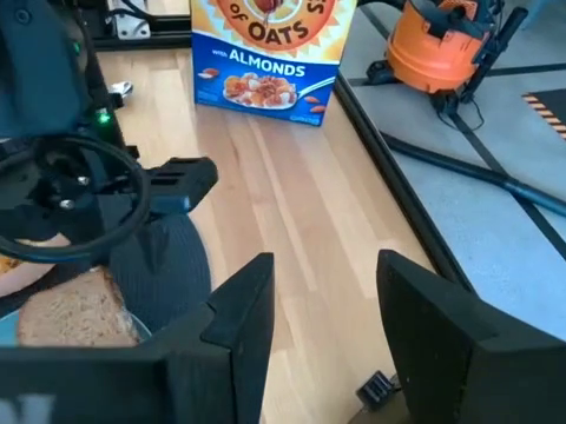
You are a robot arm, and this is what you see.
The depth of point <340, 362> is 38.3 centimetres.
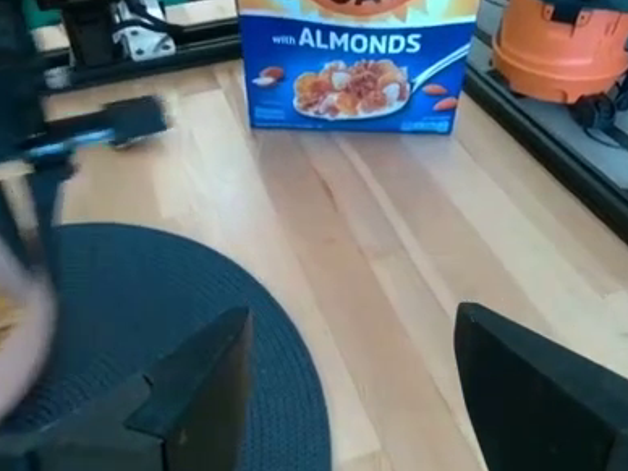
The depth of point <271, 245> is 41.3 centimetres.
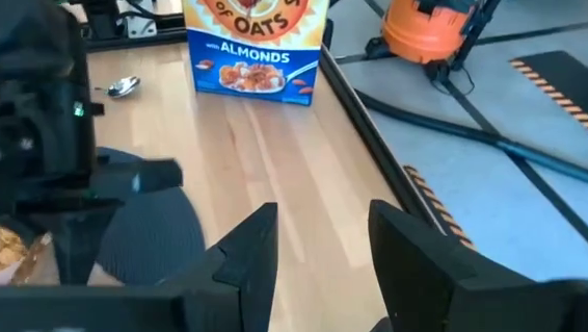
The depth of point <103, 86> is 55.5 centimetres.
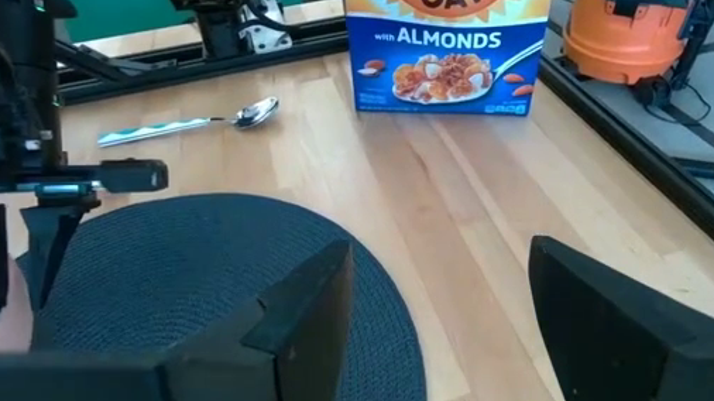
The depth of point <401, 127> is 50.5 centimetres.
